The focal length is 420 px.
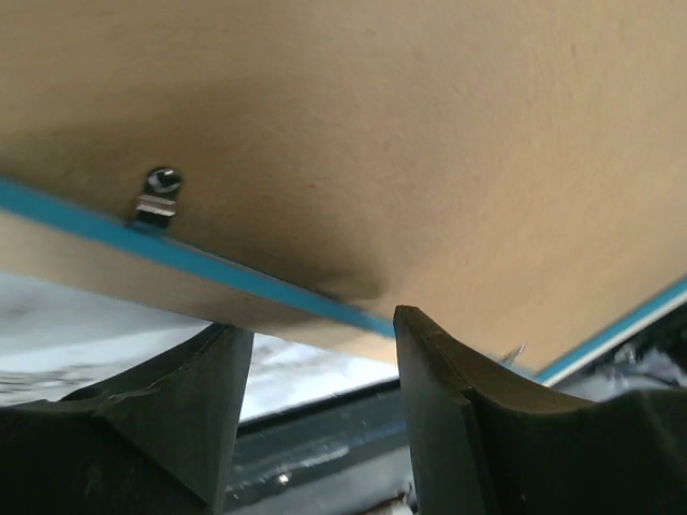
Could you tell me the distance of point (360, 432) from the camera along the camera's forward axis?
0.300 meters

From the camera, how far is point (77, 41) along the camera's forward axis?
0.228 ft

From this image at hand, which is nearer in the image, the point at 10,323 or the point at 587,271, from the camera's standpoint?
the point at 10,323

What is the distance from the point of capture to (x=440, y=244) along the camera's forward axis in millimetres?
157

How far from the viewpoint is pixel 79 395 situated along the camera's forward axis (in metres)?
0.073

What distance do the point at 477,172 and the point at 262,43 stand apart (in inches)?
3.22

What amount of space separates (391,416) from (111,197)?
0.258m

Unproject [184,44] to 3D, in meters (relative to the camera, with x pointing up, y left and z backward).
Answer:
(0.040, 0.030, -0.076)

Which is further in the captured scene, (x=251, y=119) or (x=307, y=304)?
(x=307, y=304)

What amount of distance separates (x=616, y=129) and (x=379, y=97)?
10.3 cm

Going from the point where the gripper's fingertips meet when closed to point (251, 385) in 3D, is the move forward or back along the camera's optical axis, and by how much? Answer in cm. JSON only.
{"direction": "forward", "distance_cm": 4.3}

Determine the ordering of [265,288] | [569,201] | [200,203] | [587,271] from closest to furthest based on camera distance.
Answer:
[200,203], [265,288], [569,201], [587,271]

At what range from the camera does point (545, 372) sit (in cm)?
34.6

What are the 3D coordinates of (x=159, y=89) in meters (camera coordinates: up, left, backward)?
(0.033, 0.036, -0.080)

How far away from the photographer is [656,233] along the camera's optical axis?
23.8 centimetres

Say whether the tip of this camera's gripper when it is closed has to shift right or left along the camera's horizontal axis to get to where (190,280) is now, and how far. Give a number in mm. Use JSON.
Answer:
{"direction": "left", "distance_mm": 34}

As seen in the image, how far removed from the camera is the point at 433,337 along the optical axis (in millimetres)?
108

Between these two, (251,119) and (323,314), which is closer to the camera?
(251,119)

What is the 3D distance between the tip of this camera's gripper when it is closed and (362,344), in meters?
0.030

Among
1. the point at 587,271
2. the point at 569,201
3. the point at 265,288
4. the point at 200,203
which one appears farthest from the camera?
the point at 587,271

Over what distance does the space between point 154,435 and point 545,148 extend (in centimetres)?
14.1

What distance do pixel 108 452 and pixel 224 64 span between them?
0.070 meters

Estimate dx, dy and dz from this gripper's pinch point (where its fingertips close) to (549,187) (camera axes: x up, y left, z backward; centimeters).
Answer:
(4.8, -8.4, -1.1)

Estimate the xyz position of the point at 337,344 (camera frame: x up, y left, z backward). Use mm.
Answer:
(-32, 3, -164)

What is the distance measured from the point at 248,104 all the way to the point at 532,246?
14.6 cm

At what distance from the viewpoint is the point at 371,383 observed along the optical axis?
245 mm

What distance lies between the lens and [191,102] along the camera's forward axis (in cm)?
8.4
